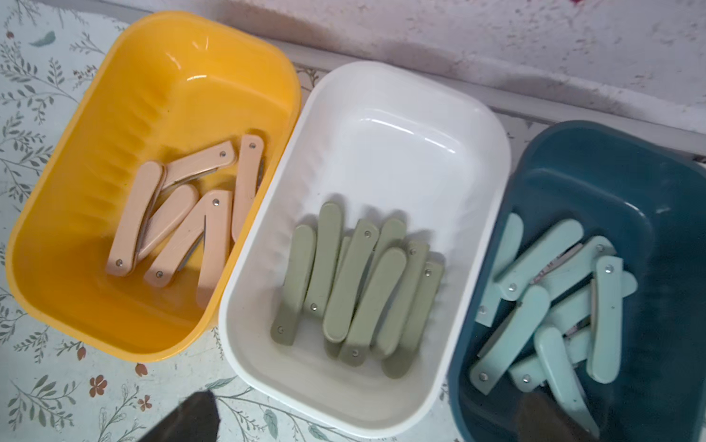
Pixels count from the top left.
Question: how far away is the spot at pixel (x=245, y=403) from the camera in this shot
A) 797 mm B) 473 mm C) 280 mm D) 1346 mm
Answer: C

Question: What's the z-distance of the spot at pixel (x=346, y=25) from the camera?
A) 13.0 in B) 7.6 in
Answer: A

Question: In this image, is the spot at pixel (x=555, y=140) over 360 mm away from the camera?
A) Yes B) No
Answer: B

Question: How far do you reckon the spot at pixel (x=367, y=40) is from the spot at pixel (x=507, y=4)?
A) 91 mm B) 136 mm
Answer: B

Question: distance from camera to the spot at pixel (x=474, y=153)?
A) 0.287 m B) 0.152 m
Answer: A

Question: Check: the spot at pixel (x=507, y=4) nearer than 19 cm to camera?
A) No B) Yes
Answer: A

